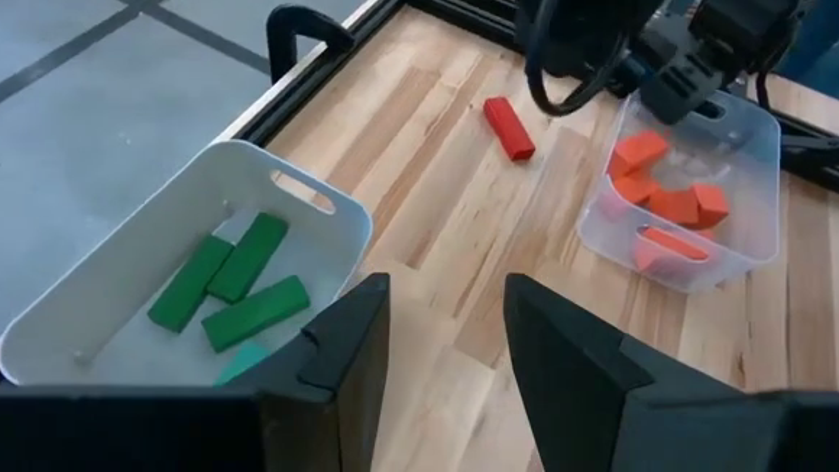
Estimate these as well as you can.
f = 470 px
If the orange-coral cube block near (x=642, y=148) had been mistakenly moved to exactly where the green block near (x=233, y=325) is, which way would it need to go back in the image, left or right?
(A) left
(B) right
B
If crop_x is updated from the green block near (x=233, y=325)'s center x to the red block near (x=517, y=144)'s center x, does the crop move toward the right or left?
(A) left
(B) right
B
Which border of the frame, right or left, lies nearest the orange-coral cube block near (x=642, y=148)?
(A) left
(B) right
B
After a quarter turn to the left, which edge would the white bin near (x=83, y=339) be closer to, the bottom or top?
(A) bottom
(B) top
A
